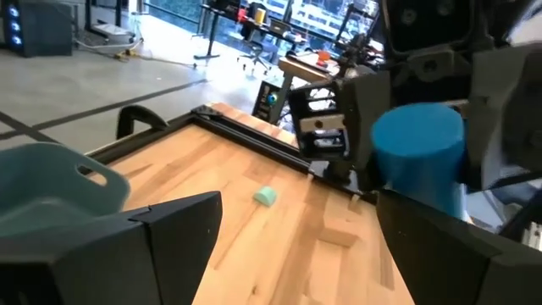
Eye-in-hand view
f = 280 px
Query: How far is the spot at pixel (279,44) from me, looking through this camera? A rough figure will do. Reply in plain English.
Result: Somewhere near 4.1m.
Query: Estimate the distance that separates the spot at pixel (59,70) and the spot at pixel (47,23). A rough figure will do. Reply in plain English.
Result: Somewhere around 0.5m.
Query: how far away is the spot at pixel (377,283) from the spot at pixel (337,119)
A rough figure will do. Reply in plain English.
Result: approx 0.3m
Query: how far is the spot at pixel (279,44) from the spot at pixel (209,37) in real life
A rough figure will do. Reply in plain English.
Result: It comes to 1.2m.
